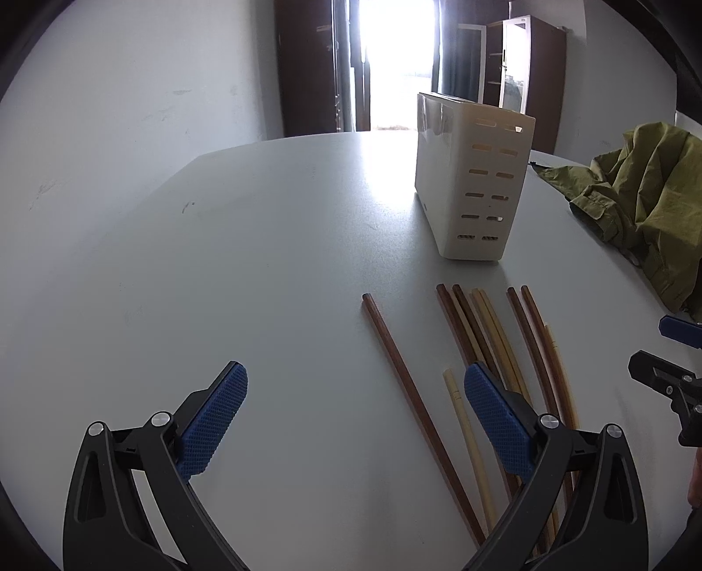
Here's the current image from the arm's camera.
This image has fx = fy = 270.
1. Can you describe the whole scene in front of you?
I see a pale table with several slim wooden sticks in light and dark brown, and an upright cream container standing behind them. Some crumpled olive-green fabric lies at the right edge. In the background there is a bright opening, a cabinet and plain light walls.
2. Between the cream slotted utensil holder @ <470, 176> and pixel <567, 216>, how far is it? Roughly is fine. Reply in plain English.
A straight line from pixel <567, 216> to the cream slotted utensil holder @ <470, 176> would be 34cm long.
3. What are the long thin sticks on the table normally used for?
Picking up food, as chopsticks
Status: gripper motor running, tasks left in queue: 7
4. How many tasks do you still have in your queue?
7 tasks
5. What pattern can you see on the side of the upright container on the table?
Its side has rows of short horizontal slots cut through it.
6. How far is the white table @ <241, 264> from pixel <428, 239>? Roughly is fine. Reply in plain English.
Straight-line distance, the white table @ <241, 264> to pixel <428, 239>: 22cm.
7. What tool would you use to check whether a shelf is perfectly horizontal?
A spirit level
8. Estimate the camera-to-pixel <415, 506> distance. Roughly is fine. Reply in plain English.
Pixel <415, 506> is at a depth of 12cm.
